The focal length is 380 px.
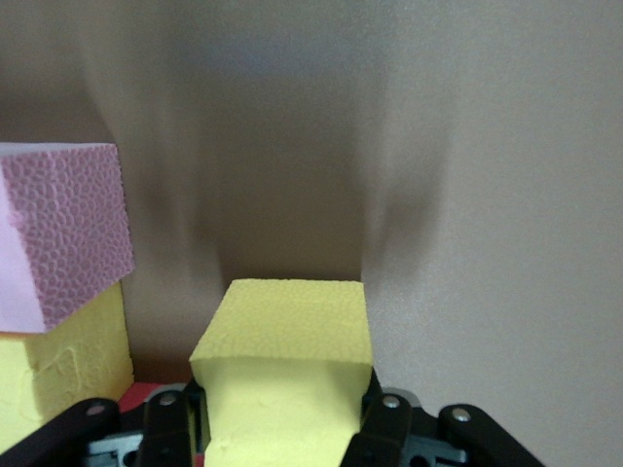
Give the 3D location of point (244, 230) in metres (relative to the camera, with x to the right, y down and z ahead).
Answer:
(-0.032, -0.003, 0.172)

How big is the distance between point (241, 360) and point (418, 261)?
0.092m

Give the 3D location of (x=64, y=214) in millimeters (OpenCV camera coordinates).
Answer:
(-90, -8, 135)

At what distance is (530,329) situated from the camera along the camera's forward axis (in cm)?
17.6

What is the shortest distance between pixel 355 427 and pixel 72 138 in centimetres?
16.6

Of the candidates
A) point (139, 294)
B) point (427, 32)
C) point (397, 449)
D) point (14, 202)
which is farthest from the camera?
point (139, 294)

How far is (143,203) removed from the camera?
0.172m

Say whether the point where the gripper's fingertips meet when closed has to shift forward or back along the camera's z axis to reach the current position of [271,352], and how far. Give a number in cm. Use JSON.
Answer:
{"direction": "back", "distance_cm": 4.7}

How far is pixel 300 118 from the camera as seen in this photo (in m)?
0.155

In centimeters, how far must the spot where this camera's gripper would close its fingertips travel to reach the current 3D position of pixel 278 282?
4.3

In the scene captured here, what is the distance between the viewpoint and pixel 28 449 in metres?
0.091

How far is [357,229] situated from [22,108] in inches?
6.12

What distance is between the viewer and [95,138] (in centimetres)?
16.5

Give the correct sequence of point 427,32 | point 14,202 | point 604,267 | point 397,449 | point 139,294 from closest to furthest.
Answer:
point 397,449
point 14,202
point 427,32
point 604,267
point 139,294

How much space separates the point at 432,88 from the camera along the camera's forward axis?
5.83 inches

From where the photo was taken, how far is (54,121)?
16.4 cm

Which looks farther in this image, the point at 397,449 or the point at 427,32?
the point at 427,32

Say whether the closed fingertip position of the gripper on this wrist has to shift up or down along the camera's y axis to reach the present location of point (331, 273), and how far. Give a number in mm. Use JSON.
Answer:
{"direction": "up", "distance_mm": 45}

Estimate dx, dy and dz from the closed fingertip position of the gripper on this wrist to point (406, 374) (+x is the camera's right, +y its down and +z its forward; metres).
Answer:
(0.056, 0.006, 0.024)

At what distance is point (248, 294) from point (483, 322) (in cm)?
11.0

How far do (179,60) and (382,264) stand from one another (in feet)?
0.398

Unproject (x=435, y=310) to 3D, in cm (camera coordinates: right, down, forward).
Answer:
(5.7, 3.4, 17.7)

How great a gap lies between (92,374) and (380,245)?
141mm

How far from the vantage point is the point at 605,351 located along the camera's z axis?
0.176 m

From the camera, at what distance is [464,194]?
0.523 ft

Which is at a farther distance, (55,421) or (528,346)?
(528,346)
